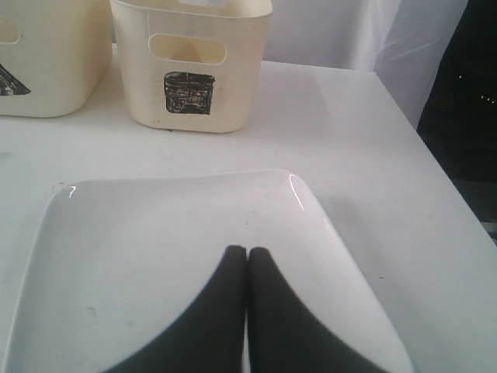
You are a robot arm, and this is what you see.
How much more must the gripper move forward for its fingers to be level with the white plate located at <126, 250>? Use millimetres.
Still 188mm.
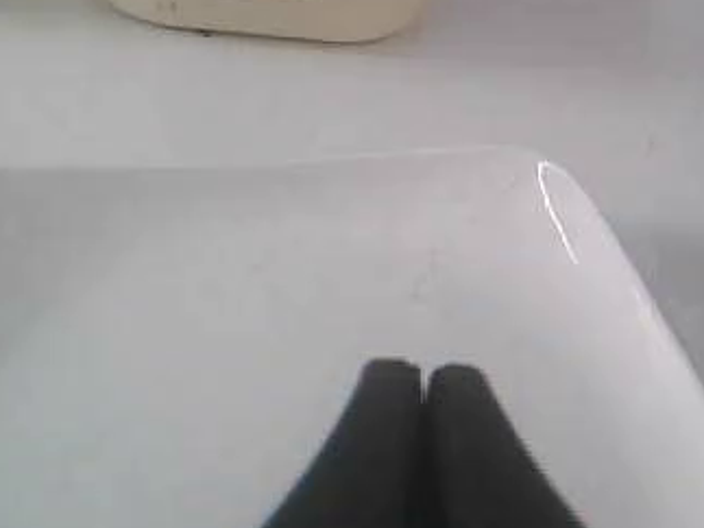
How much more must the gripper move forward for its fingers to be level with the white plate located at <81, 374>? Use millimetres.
Still 186mm.
